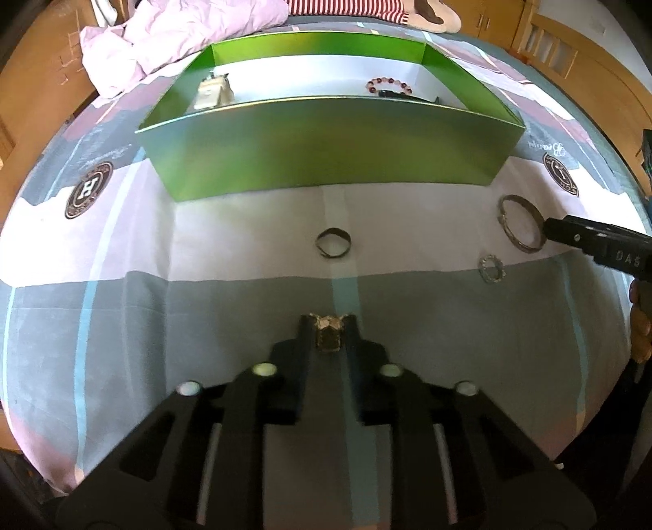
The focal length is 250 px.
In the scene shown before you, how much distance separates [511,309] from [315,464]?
15.8cm

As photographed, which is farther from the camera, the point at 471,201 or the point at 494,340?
the point at 471,201

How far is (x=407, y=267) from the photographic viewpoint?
0.150m

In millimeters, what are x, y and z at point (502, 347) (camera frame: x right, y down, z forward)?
(115, 58, 126)

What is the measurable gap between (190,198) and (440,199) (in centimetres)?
19.0

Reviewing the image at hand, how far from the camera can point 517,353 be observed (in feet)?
0.403

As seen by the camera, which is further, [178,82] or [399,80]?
[399,80]

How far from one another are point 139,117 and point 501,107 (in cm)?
42.4

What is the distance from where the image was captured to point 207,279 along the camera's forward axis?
140 mm

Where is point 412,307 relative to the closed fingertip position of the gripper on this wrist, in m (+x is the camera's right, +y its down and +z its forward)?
(0.051, -0.007, 0.007)

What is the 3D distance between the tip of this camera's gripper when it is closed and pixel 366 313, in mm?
24

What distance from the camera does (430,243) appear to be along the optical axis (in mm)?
158

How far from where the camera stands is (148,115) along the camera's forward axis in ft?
0.362

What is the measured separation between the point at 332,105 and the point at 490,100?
16.0 cm

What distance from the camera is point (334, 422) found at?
4.23 inches

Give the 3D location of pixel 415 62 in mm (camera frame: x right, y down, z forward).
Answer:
(119, -260, 240)

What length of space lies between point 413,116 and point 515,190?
155 mm

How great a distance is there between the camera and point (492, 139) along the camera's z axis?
13.9 cm

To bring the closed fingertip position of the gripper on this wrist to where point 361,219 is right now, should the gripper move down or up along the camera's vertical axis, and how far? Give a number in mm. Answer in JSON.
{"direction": "up", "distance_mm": 61}

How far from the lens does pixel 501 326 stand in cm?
13.2

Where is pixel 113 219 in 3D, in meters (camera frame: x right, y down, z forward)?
(-0.186, -0.035, 0.159)

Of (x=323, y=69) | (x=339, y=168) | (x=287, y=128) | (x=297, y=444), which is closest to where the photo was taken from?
(x=297, y=444)

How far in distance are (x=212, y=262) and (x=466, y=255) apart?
170 millimetres

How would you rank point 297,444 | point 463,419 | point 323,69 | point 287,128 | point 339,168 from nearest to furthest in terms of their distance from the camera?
point 463,419
point 297,444
point 287,128
point 339,168
point 323,69

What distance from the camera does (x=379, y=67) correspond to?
0.250m

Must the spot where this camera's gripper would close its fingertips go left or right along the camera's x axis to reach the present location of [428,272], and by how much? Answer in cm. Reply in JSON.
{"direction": "right", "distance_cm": 6.5}

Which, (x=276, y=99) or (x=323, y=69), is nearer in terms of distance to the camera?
(x=276, y=99)
